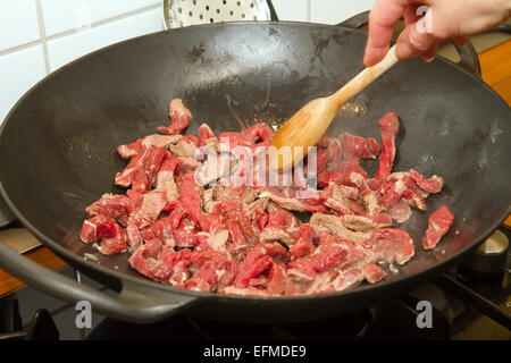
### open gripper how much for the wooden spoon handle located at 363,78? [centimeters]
around 1.5 cm

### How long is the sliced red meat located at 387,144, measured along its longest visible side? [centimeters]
around 7.2 cm

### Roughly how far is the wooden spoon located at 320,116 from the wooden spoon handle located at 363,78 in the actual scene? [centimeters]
around 6.2 cm

